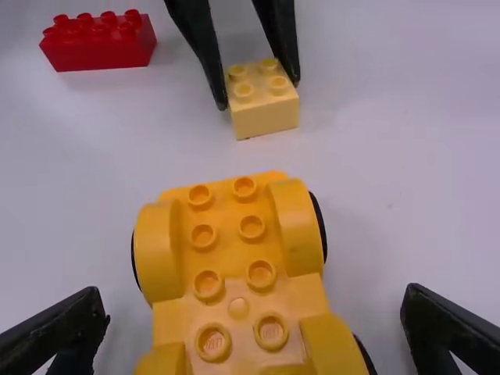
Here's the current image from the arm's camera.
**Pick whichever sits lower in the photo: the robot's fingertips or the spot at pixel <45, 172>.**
The robot's fingertips.

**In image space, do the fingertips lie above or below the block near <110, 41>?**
Below.

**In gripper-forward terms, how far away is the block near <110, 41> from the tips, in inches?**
Roughly 5.3 inches.

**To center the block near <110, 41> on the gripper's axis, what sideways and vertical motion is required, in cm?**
Left: 8.7 centimetres, up: 7.4 centimetres.

